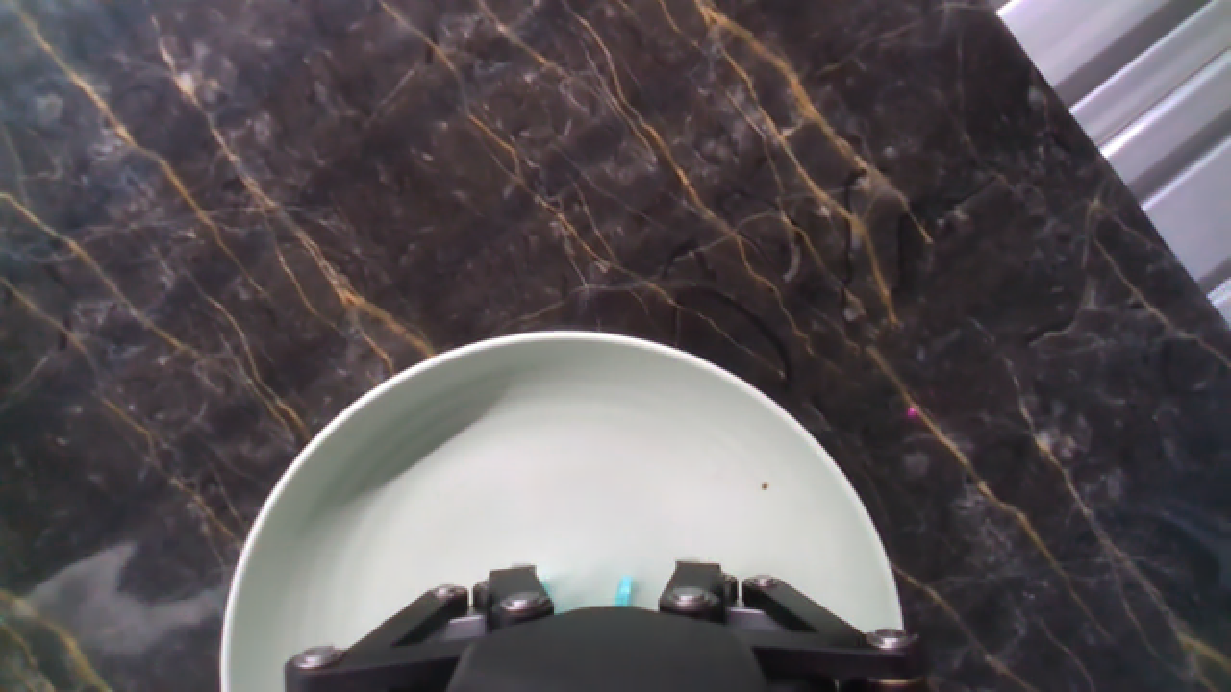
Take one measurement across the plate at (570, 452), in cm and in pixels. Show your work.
Real size ≈ 16.8 cm
Opposite edges: (252, 527), (838, 467)
Size in the image = √((838 - 252)² + (527 - 467)²) = 589 px
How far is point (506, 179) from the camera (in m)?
0.277
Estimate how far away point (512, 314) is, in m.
0.278
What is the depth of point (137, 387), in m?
0.275
